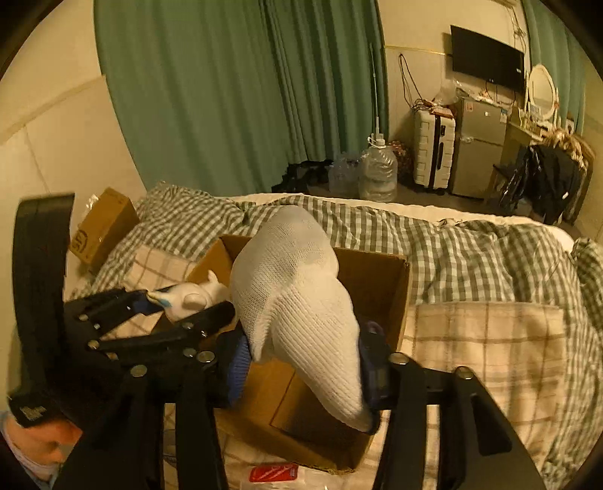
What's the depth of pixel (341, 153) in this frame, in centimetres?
From the viewpoint of this photo, pixel (341, 153) is 197 centimetres away.
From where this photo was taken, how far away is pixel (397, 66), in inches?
The distance between the lens and pixel (397, 66) is 51 inches.
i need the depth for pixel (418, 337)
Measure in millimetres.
The range from the camera to pixel (418, 337) is 236 millimetres.
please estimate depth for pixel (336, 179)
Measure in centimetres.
The distance between the lens and pixel (336, 179) is 174 centimetres.
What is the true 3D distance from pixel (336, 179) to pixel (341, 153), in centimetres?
From pixel (336, 179) to pixel (341, 153) it is 42 centimetres.
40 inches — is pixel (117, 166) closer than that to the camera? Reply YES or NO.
YES
